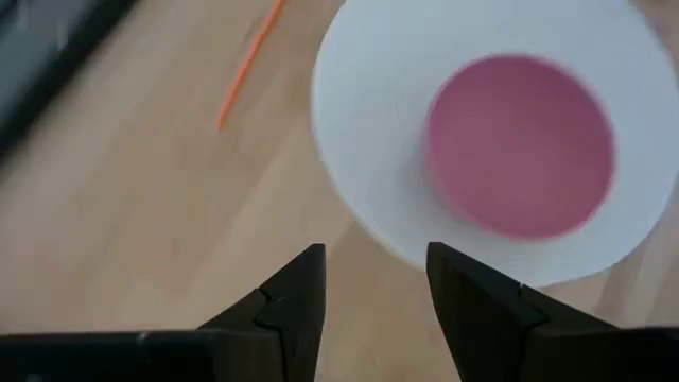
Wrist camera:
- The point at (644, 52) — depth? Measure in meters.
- Close to 0.352 meters.
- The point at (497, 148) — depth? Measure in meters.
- The camera is 0.320 meters from the point at (497, 148).
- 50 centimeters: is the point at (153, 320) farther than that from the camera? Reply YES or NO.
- NO.
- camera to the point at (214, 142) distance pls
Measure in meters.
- About 0.323 meters from the camera.
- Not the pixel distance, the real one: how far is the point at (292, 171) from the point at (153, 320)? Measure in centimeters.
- approx 17.8 centimeters
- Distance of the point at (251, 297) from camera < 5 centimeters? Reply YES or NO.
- NO.
